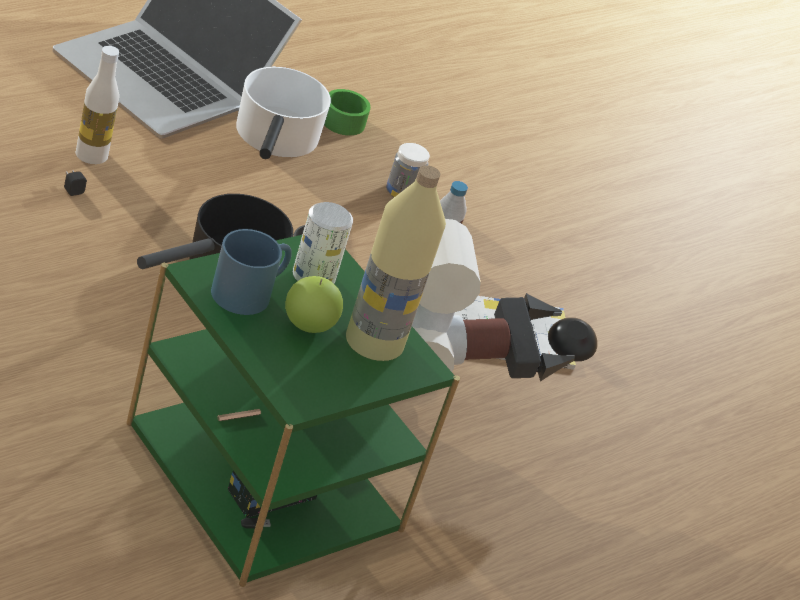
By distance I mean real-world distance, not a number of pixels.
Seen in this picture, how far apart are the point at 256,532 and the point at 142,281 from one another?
0.693 meters

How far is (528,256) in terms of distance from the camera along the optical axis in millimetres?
3524

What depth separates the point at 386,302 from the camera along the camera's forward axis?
8.543 ft

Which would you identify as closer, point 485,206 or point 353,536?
point 353,536

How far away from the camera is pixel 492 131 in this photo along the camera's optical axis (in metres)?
3.826

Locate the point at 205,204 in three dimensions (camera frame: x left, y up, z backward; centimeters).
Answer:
(34.1, 16.7, -324.1)

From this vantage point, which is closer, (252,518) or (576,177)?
(252,518)

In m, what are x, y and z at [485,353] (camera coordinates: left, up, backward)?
(-0.141, -0.088, -3.040)

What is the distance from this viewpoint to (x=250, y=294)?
2651 millimetres

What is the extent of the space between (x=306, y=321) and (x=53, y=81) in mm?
1165

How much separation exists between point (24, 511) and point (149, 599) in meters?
0.237

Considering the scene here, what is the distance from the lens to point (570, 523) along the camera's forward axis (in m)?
2.996

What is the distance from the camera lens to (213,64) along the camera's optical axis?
3.692 meters

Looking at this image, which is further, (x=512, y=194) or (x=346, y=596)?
(x=512, y=194)

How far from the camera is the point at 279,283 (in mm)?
2749

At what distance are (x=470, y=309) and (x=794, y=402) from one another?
62.1cm

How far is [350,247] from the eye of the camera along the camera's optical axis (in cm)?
340.6
